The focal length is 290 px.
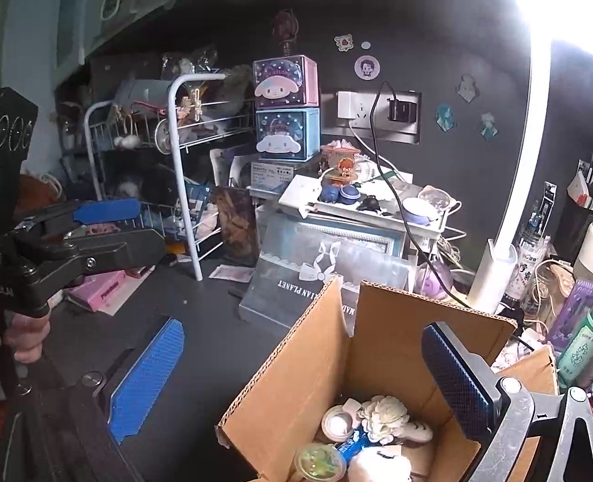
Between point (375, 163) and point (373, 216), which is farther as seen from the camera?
point (375, 163)

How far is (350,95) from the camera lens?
19.25 inches

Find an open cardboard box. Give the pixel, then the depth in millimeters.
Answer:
(347,368), 272 millimeters

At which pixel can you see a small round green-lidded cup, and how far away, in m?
(319, 463), 0.195 m

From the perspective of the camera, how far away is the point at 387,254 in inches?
15.86

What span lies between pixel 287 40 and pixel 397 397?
1.783 ft

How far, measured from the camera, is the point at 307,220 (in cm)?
43.4

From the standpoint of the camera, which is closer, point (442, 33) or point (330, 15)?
point (442, 33)

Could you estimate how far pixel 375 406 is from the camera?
244 millimetres

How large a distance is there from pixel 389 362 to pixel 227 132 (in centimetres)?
48.8

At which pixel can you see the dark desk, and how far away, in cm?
[208, 341], 38.9 cm

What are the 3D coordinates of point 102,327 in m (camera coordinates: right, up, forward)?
(-0.335, -0.150, 0.394)

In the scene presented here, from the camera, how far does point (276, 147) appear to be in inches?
17.51

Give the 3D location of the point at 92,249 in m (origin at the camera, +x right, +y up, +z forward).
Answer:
(-0.092, -0.004, 0.104)

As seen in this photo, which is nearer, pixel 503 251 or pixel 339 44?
pixel 503 251

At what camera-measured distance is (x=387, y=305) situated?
0.699 feet

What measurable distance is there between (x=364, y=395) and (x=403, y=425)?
6.1 cm

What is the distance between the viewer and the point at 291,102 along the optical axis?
416 mm

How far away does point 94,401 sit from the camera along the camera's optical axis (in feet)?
0.192

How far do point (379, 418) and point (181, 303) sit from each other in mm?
373
